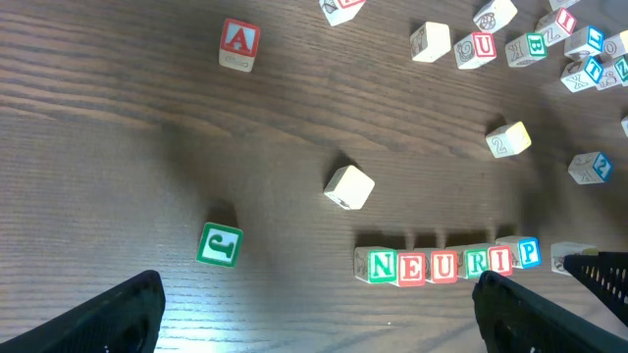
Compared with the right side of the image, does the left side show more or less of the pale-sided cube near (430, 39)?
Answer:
less
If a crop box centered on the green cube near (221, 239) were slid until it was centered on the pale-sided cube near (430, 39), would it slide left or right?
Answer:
right
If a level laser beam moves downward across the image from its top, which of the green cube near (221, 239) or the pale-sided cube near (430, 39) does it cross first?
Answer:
the pale-sided cube
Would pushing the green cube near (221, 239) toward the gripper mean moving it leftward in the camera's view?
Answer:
no
